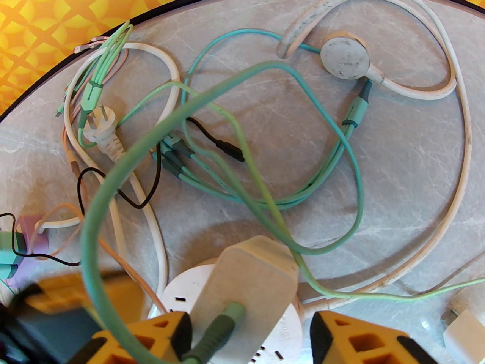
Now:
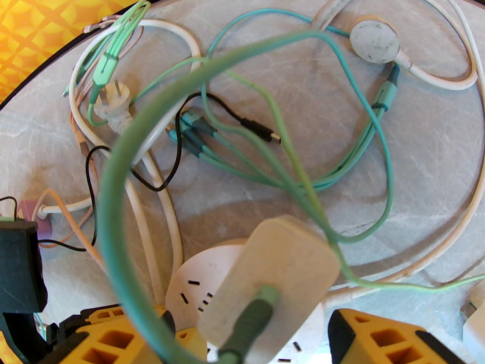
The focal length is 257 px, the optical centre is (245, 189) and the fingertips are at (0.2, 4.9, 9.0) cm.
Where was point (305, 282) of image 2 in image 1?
[267, 299]
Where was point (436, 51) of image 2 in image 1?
[412, 61]
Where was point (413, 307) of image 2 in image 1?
[390, 316]
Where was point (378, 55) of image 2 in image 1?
[349, 72]
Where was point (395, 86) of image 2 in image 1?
[365, 101]
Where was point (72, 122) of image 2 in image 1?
[65, 141]
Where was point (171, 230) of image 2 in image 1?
[156, 244]
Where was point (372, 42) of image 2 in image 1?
[342, 59]
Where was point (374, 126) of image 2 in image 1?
[343, 144]
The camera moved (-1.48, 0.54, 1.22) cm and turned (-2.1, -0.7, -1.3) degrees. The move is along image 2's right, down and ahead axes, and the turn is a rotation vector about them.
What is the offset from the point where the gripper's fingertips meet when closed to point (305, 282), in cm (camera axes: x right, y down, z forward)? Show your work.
In image 1: (267, 299)
Lens distortion: too large to triangulate
Estimated depth ≈ 8.9 cm
Right of the camera ≈ 2.2 cm
Down from the camera ≈ 3.4 cm
Offset = (right, down, depth) - fingertips = (2.2, 3.4, 8.9) - (0.2, 4.9, 9.0) = (2.0, -1.5, -0.1) cm
Between the fingers? maybe
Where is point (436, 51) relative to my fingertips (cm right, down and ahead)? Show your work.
In image 1: (412, 61)
Lens distortion: too large to triangulate
Estimated depth ≈ 13.9 cm
Right of the camera ≈ 16.1 cm
Down from the camera ≈ -11.7 cm
Offset = (right, down, depth) - fingertips = (16.1, -11.7, 13.9) - (0.2, 4.9, 9.0) = (15.9, -16.6, 4.9) cm
Between the fingers? no
